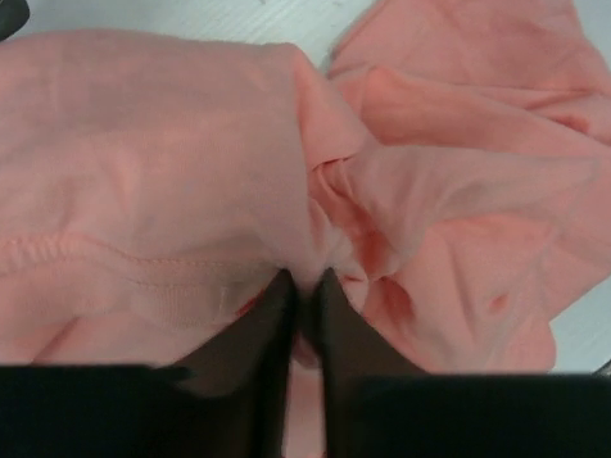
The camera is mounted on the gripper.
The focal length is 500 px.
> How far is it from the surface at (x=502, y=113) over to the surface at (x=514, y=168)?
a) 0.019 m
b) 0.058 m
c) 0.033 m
b)
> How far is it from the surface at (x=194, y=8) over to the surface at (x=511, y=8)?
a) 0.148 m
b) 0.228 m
a)
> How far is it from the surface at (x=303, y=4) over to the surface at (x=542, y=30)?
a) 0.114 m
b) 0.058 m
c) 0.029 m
a)
